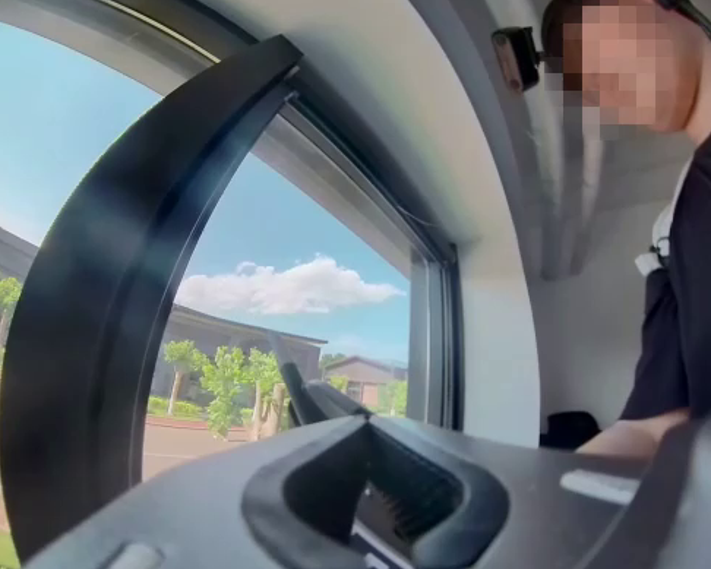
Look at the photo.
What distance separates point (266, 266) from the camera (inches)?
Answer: Close to 17.0 in.
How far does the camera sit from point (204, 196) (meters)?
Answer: Looks like 0.213 m.
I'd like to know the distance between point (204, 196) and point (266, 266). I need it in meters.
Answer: Roughly 0.227 m.
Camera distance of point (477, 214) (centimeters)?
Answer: Its depth is about 71.7 cm.
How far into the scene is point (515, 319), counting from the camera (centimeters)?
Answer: Roughly 64.0 cm.
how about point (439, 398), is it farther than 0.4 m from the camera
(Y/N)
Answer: Y
